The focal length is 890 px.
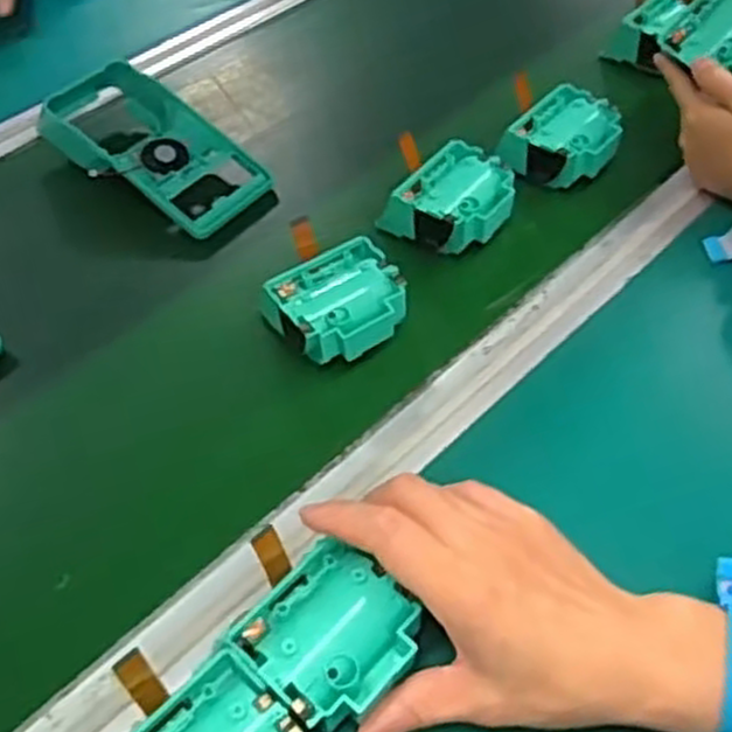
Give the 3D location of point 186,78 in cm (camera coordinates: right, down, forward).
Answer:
(-15.4, -24.6, 74.2)

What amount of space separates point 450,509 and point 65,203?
409 millimetres

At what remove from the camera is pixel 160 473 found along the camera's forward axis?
1.719 ft

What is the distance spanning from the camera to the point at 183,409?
54.7 cm

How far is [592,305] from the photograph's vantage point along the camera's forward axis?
558mm

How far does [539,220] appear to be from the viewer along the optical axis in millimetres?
625

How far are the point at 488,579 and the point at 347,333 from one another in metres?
0.190

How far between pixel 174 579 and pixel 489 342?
22.8cm

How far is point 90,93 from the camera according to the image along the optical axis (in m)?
0.699

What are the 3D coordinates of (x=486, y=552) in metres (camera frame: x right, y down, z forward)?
(0.051, 0.079, 0.387)

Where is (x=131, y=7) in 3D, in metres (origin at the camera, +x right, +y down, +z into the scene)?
(-0.227, -0.346, 0.830)

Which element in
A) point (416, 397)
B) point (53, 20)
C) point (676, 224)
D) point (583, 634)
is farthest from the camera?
point (53, 20)

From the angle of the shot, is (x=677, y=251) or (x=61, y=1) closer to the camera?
(x=677, y=251)

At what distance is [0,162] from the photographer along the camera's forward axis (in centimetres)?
69.2

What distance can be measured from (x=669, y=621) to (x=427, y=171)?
33.5cm

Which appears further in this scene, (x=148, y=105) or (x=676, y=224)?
(x=148, y=105)

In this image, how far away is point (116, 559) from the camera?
1.627 ft

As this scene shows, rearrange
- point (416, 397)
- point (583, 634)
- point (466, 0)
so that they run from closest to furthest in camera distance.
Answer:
1. point (583, 634)
2. point (416, 397)
3. point (466, 0)

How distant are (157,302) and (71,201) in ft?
0.428

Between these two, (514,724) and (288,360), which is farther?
(288,360)

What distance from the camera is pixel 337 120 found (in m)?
0.874

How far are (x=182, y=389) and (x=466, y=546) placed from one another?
0.776 ft

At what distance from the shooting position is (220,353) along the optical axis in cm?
56.8
